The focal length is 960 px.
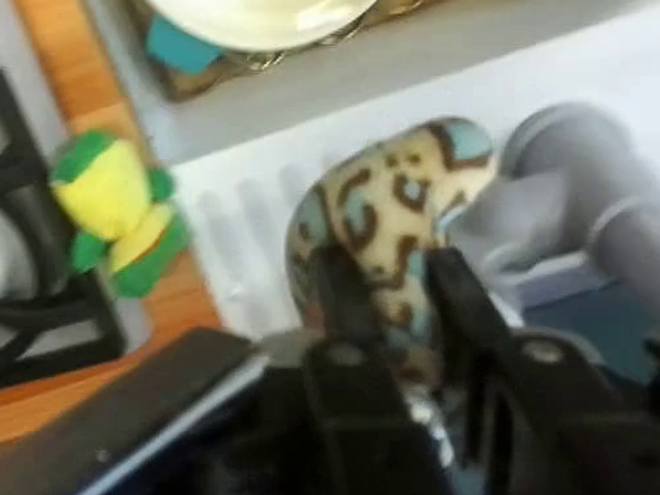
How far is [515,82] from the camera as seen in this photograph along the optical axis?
1.271ft

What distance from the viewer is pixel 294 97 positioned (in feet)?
1.361

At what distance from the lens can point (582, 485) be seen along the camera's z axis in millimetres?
99

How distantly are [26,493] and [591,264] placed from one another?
0.300 meters

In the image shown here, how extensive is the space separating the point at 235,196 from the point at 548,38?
14.0 centimetres

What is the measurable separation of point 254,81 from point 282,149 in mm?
61

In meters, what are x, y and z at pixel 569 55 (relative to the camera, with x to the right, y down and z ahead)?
(0.093, -0.076, 0.385)

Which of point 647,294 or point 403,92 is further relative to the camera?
point 403,92

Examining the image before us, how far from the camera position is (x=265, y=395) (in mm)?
122

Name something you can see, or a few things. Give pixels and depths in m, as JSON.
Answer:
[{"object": "green-and-yellow plushie", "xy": [118, 213], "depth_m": 0.366}]

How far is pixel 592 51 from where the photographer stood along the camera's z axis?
0.385 metres

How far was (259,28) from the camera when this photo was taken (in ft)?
1.332

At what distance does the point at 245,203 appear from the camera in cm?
40.0

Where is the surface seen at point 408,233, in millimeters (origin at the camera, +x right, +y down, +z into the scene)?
(13, -3, 162)

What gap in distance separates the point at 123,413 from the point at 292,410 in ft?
0.071

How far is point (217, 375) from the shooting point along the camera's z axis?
0.383 feet

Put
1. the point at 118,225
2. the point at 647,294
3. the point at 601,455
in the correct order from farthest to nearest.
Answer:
1. the point at 118,225
2. the point at 647,294
3. the point at 601,455

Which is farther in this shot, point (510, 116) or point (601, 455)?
point (510, 116)
